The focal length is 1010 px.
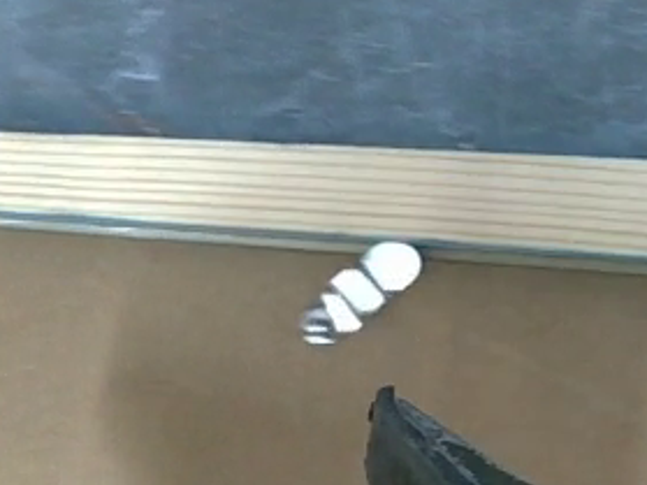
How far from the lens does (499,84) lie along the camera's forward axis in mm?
185

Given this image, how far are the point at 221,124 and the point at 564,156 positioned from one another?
6.2 cm

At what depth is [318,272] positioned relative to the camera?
182 mm

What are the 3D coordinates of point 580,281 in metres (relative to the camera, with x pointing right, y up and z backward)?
(0.043, -0.007, -0.179)

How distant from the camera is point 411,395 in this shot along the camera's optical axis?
0.591 feet

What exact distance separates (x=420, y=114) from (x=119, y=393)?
0.075m

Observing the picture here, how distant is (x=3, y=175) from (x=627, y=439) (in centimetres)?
11.9

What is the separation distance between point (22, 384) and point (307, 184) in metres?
0.066

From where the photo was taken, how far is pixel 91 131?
0.625 feet

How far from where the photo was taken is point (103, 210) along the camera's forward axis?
17.4cm

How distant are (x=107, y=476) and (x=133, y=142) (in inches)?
2.44

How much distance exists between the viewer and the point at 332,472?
178mm

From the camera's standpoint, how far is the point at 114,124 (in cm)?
19.4

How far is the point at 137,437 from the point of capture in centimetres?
18.2

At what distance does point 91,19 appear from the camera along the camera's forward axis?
0.197 metres

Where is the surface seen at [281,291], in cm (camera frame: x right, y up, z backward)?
(-0.8, -0.9, -18.3)

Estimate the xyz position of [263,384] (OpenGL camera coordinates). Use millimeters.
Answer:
(-11, -26, -181)

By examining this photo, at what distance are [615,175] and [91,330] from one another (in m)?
0.095
